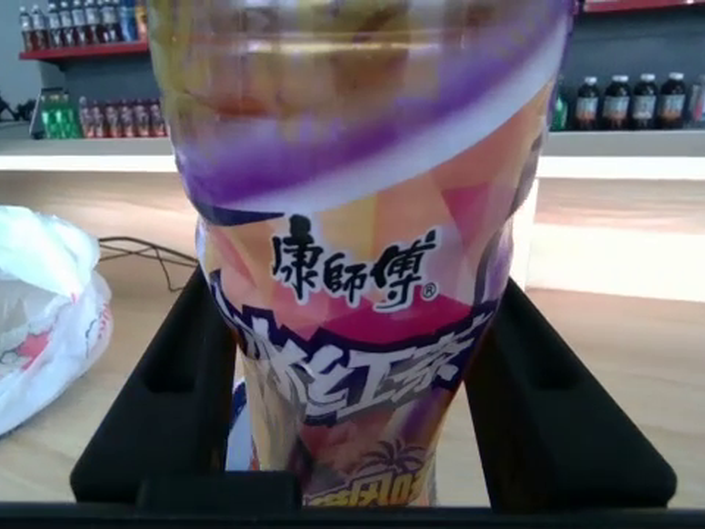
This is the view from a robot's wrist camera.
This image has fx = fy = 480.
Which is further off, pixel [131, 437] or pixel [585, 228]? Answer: Pixel [585, 228]
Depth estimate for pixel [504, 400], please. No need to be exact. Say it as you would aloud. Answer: Nine centimetres
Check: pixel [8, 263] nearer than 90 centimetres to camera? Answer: Yes
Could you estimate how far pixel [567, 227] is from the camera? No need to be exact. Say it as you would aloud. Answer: Fifty-three centimetres
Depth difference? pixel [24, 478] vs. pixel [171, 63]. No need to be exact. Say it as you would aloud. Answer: Twenty-seven centimetres
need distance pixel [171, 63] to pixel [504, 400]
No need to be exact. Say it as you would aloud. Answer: Eight centimetres
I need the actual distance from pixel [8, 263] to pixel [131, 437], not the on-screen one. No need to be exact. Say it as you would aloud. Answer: Fifty-two centimetres
